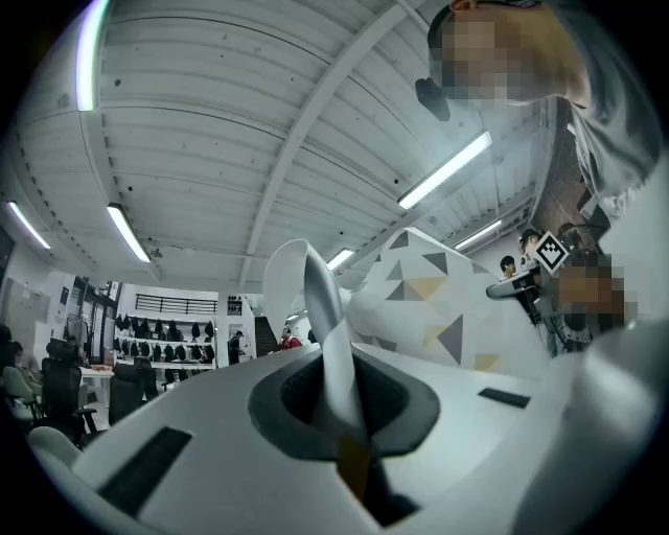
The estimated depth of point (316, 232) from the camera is 2.504 m.
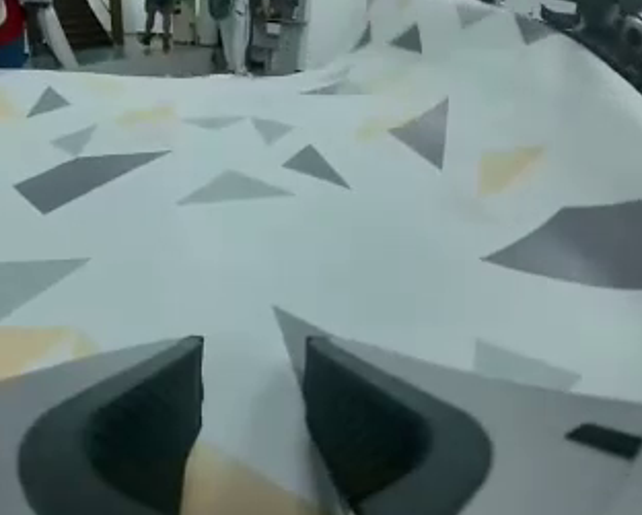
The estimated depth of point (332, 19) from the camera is 3.376 m.
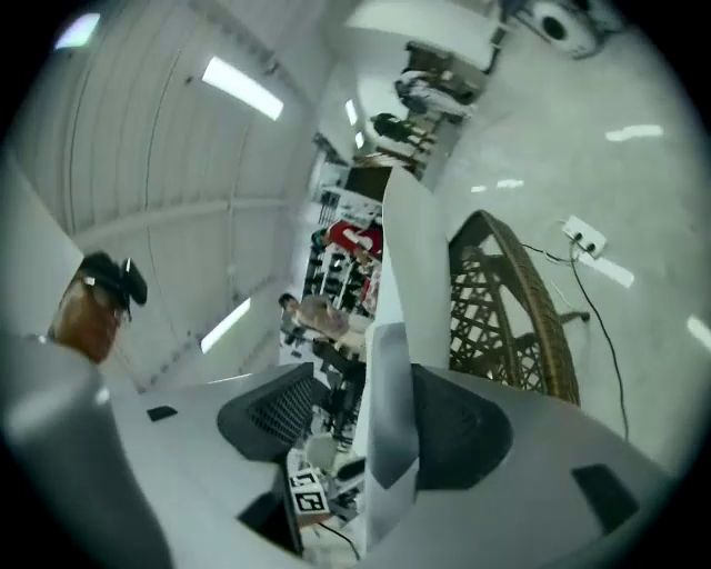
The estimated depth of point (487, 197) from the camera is 1.182 m.
